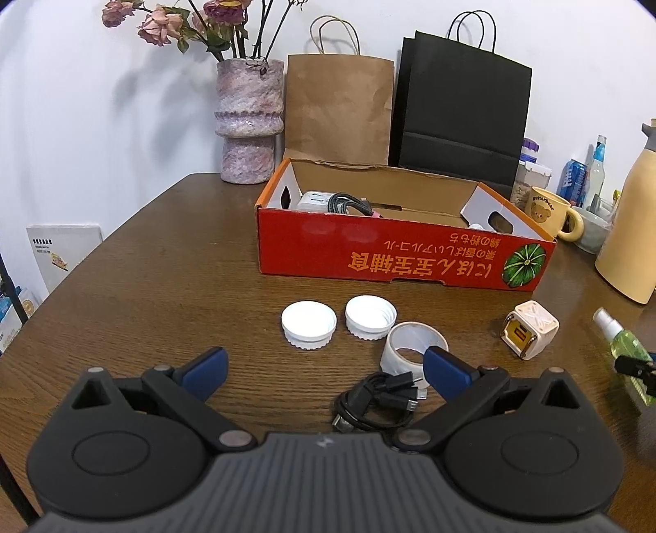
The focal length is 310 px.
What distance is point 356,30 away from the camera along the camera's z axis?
0.479 metres

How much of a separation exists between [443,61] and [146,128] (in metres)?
0.663

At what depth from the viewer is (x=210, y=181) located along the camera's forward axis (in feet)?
1.873

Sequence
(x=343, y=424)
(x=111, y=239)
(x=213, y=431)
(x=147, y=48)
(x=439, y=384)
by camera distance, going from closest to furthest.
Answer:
(x=213, y=431) < (x=439, y=384) < (x=343, y=424) < (x=111, y=239) < (x=147, y=48)

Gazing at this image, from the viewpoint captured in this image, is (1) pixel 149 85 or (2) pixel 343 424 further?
(1) pixel 149 85

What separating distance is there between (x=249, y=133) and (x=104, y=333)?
411 millimetres

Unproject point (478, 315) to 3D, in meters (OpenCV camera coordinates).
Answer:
(0.150, 0.041, 0.273)

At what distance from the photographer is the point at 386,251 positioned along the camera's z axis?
0.286m

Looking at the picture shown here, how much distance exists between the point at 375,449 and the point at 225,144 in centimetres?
58.8

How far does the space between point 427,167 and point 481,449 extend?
55.6cm

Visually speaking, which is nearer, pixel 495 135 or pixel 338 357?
pixel 338 357

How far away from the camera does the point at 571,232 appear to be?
0.465 m

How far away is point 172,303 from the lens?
0.254 m

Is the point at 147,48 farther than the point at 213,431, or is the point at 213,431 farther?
the point at 147,48

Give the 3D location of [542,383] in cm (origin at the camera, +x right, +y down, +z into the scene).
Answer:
(6.9, 3.5, 7.6)

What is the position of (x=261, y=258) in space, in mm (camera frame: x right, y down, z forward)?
(-63, -15, 294)

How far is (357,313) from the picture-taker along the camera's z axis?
0.241 m

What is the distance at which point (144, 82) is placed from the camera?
521 millimetres

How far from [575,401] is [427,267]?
238 millimetres

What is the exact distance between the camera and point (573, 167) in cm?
56.8

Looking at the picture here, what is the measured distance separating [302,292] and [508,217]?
0.312 metres

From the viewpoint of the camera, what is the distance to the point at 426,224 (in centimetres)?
26.9

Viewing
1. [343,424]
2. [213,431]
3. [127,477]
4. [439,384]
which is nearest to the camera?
[127,477]
